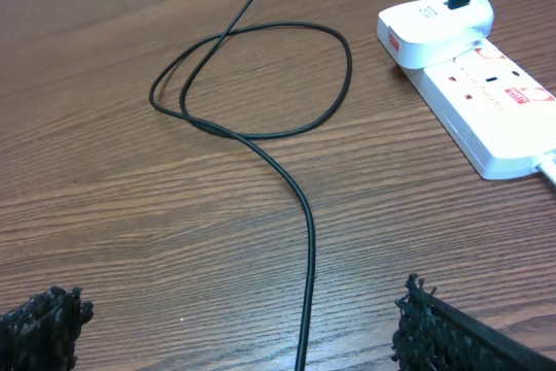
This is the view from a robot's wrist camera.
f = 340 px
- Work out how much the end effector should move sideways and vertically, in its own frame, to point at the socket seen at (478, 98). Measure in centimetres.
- Right 16.3 centimetres, up 3.0 centimetres
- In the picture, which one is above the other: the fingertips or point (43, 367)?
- The fingertips
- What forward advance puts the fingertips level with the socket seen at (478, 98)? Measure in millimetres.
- 165 millimetres
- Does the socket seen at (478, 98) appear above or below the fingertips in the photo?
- Above
